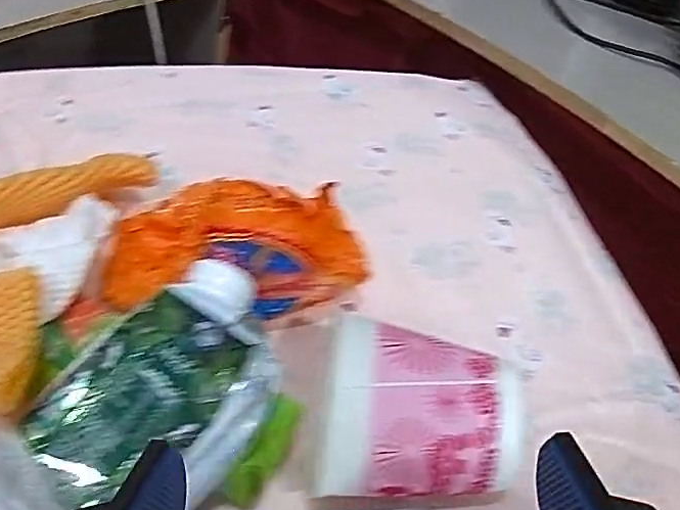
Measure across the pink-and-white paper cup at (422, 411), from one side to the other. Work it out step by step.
True size ~ 6.8 cm
Edges: (415, 497), (429, 336)
Size in the image = sqrt((429 - 415)**2 + (497 - 336)**2) = 162 px
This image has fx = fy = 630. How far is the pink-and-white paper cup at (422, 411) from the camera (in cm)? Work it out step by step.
Distance = focal length * true size / size in the image = 630 * 6.8 / 162 = 26.4 cm
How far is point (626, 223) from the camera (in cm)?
61.8
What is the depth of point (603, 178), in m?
0.595
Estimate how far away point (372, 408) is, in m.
0.238
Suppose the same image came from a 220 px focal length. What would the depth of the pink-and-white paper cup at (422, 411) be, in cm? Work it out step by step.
Distance = focal length * true size / size in the image = 220 * 6.8 / 162 = 9.2 cm
